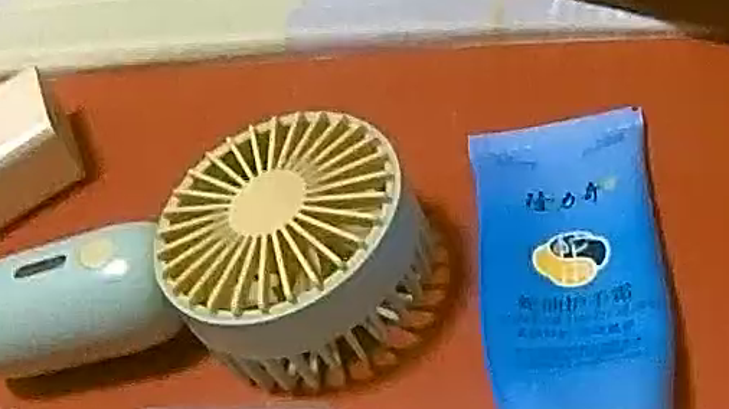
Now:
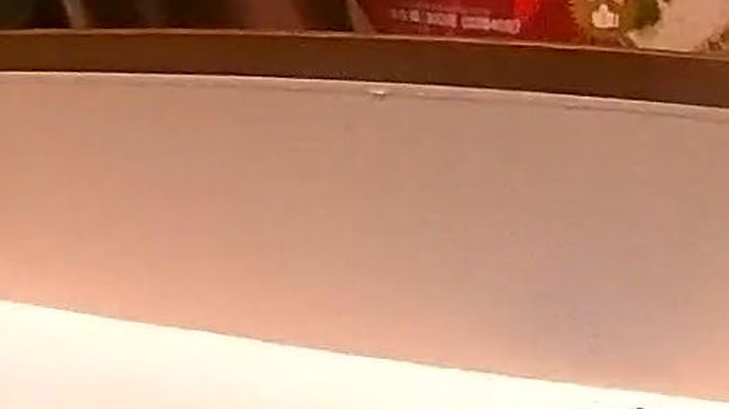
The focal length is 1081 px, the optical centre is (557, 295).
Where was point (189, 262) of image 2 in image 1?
out of view
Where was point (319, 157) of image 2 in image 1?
out of view
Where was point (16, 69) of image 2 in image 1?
out of view
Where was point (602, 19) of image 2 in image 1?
out of view
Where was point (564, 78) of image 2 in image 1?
out of view
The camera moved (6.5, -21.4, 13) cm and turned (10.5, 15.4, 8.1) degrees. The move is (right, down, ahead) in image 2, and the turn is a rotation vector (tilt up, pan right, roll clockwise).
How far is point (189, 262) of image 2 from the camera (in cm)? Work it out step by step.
Same point in image 1: out of view, so can't triangulate
Depth by eye ≈ 30.4 cm
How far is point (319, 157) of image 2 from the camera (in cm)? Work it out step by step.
Same point in image 1: out of view, so can't triangulate
Depth by eye ≈ 26.1 cm
